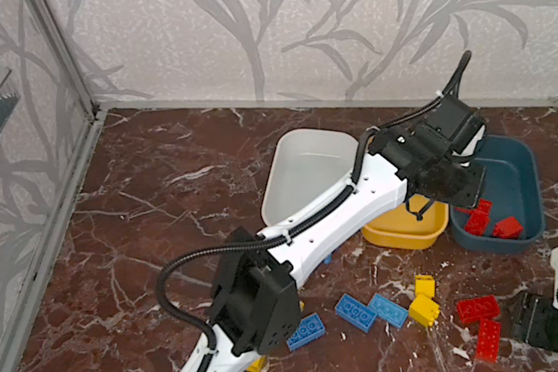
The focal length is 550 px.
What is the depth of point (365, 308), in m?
0.91
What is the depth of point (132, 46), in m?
1.15
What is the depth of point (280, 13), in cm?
109.5
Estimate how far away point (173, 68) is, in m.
1.20
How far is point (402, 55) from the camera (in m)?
1.18
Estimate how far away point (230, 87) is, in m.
1.24
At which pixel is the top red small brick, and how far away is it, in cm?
(509, 227), 98.8 cm
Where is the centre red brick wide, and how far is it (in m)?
(486, 308), 0.910 m
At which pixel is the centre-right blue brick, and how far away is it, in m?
(381, 306), 0.930 m
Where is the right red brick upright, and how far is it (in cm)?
(490, 339), 87.4 cm
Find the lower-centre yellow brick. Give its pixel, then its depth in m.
(423, 308), 0.903 m
